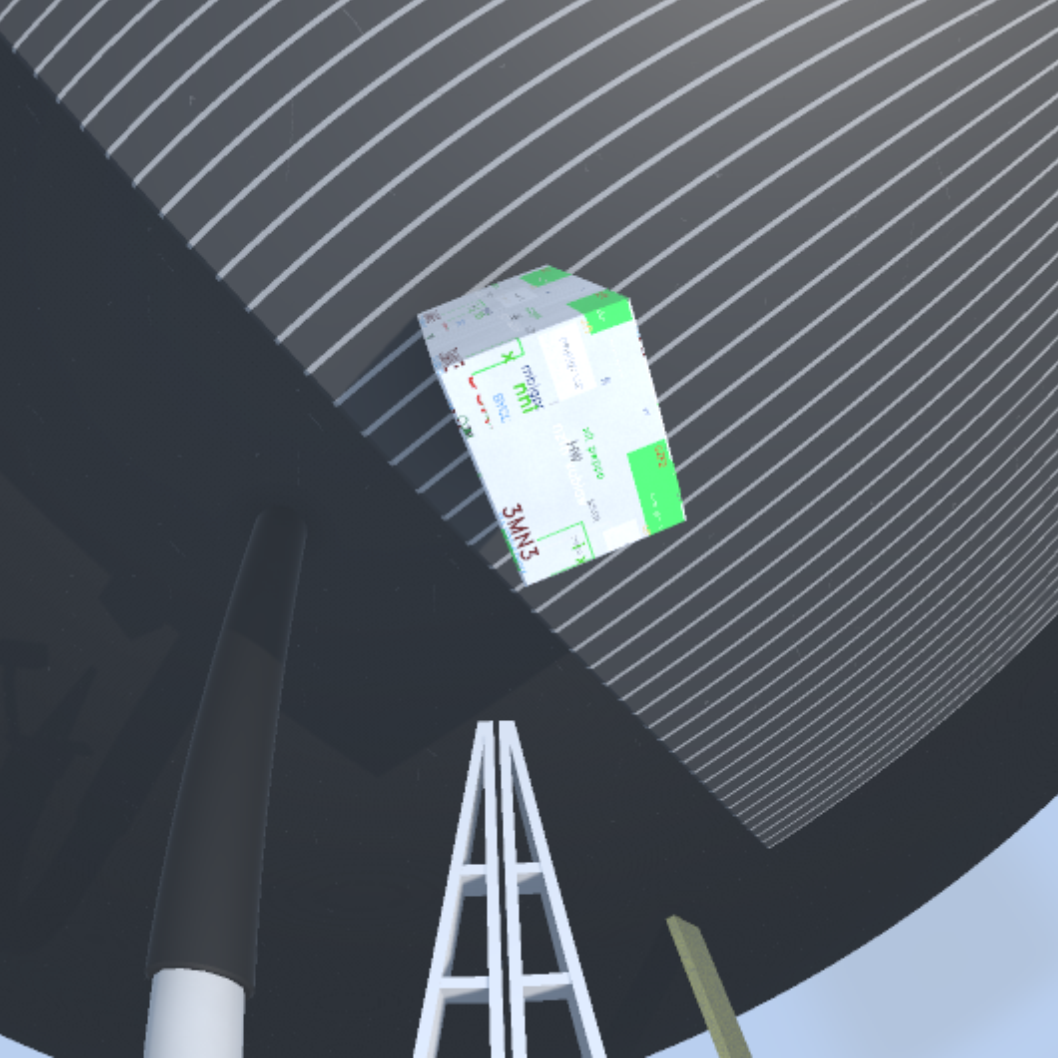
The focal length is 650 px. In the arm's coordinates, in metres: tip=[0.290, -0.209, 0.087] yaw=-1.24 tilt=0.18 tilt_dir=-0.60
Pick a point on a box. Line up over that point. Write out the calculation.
Box: at (555, 416)
Where the gripper would land: (432, 451)
Error right in the picture ≈ 0.026 m
Error up in the picture ≈ 0.039 m
Picture right, in the arm's axes = (cos(yaw), sin(yaw)) = (cos(-1.24), sin(-1.24)) = (0.325, -0.946)
Picture up, in the arm's axes = (-sin(yaw), cos(yaw)) = (0.946, 0.325)
Move = error right · picture right + error up · picture up = 0.026 · (0.325, -0.946) + 0.039 · (0.946, 0.325) = (0.045, -0.012) m
Goal = tip + move = (0.290, -0.209) + (0.045, -0.012) = (0.335, -0.221) m
Distance to move = √(0.045² + (-0.012)²) = 0.047 m
Lined up to begin with (within 0.02 m)? 0.047 ≥ 0.02, so no
